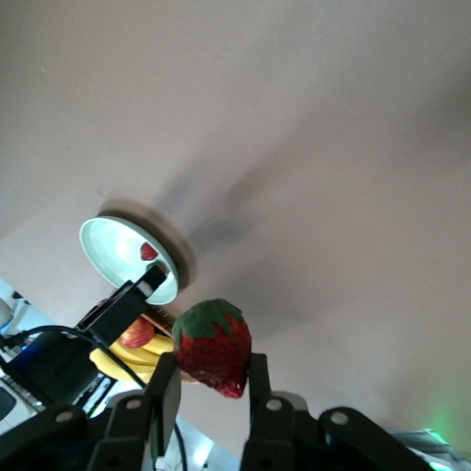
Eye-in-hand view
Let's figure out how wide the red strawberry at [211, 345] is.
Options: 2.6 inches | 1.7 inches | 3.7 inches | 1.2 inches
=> 1.2 inches
